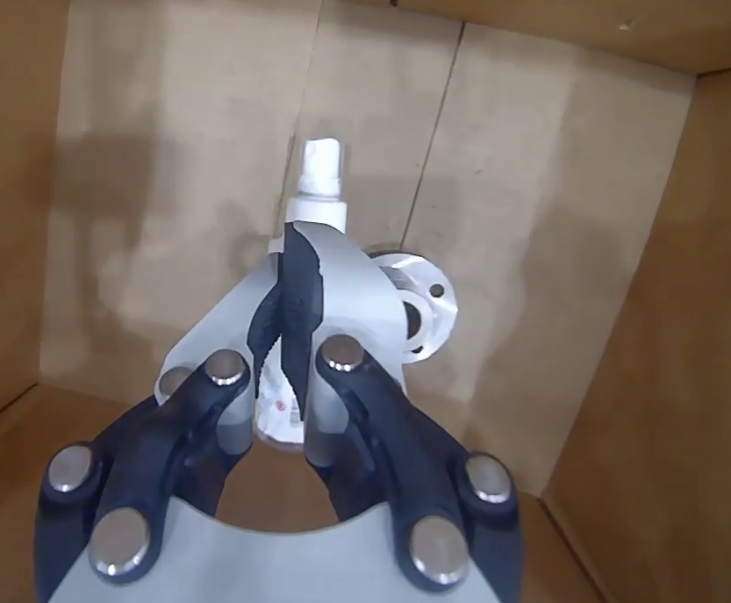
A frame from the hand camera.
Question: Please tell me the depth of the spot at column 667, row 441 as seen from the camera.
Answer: About 7.4 inches.

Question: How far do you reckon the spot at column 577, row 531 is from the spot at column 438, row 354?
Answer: About 4.3 inches.

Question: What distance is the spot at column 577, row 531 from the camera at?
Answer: About 9.0 inches.

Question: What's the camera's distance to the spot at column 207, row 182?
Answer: About 7.3 inches.

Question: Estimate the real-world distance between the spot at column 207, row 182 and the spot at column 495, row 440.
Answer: About 7.9 inches.

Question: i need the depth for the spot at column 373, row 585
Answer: About 2.3 inches.

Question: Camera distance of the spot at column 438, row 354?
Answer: About 8.9 inches.

